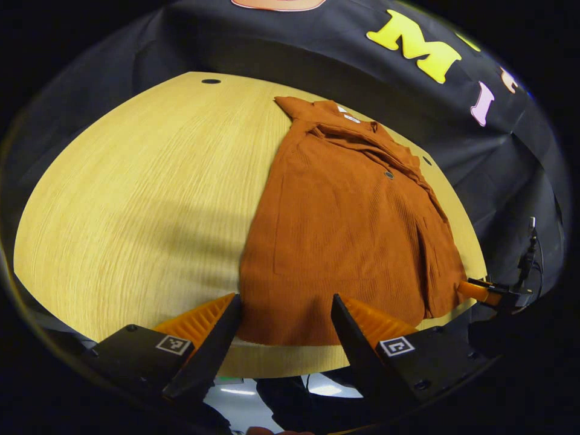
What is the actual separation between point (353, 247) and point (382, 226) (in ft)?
0.210

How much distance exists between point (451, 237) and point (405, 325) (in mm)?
329

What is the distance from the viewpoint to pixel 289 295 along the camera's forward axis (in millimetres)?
145

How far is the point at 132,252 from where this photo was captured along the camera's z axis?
12.0cm

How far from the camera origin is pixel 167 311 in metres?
0.108

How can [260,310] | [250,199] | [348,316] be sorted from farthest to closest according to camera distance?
[250,199] > [260,310] > [348,316]

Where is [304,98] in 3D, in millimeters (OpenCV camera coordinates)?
(41, -402, 474)

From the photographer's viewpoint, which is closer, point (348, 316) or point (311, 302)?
point (348, 316)

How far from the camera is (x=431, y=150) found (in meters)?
0.675

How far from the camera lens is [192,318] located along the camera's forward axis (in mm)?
91

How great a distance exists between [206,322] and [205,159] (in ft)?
0.639

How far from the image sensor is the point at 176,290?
4.75 inches

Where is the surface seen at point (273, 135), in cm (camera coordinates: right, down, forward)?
(-2.6, -14.9, 28.1)

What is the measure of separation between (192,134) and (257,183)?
0.452 ft

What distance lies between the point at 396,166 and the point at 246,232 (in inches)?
13.15

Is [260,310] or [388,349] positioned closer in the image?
[388,349]

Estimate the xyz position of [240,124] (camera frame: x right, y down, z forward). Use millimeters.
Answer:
(-81, -172, 273)

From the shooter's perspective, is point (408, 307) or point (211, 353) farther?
point (408, 307)

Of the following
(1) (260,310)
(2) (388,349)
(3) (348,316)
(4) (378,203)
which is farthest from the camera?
(4) (378,203)

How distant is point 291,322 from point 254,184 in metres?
0.161

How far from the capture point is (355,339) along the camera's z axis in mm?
82

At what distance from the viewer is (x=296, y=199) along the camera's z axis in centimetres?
20.7

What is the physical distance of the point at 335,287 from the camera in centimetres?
16.2
